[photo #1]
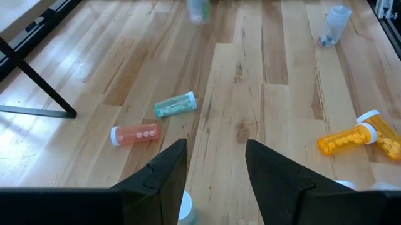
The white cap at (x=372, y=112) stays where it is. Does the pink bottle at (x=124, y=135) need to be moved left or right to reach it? Right
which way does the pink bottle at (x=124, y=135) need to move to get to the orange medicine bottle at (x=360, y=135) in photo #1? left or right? Right
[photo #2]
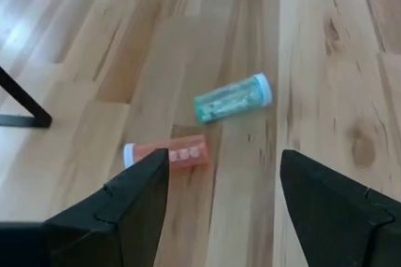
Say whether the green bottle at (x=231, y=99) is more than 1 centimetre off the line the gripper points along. Yes
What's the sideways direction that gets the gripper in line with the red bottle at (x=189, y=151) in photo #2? Left
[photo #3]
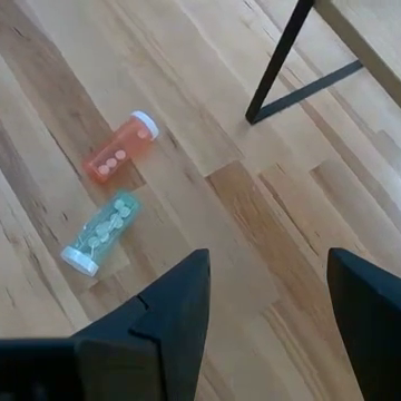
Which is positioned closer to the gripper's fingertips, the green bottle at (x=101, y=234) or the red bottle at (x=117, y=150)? The green bottle
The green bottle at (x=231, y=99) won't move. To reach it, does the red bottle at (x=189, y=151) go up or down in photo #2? Up
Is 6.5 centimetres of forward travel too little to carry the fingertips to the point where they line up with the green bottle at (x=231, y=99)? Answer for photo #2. Yes
